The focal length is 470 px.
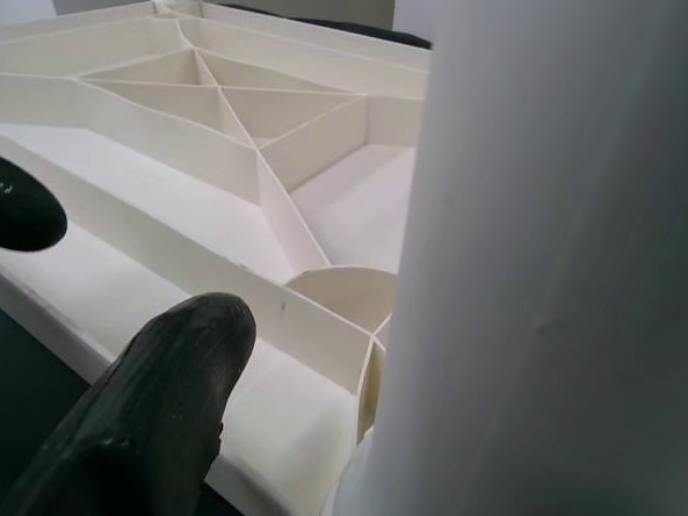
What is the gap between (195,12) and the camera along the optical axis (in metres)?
0.463

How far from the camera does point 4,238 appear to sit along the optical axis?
0.366 feet

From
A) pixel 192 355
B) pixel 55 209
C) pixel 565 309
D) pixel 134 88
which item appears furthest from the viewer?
pixel 134 88

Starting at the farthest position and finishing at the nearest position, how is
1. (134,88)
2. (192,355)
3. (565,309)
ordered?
(134,88)
(192,355)
(565,309)

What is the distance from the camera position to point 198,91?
0.296 meters

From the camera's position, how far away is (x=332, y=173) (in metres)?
0.294

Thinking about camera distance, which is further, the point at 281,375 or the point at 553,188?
the point at 281,375

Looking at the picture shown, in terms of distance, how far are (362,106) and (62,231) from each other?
0.749 feet

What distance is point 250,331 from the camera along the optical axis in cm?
9.5

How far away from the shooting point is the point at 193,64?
36.1 centimetres

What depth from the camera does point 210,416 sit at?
0.245 feet

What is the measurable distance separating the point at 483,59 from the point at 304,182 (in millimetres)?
237

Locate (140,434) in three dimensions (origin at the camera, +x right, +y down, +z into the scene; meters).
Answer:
(-0.026, 0.022, 0.059)

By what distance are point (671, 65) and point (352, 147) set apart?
28.0 centimetres

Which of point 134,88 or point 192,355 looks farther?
point 134,88

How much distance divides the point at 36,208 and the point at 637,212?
0.124 metres

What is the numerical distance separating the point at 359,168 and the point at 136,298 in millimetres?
176

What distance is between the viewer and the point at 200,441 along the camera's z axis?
2.79 inches

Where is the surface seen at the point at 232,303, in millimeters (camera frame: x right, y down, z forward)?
(-22, 9, 92)

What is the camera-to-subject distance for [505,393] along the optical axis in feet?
0.178

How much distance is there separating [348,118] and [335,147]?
21mm

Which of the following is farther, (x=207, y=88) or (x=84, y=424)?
(x=207, y=88)

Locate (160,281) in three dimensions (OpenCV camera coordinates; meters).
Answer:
(-0.066, 0.008, 0.170)
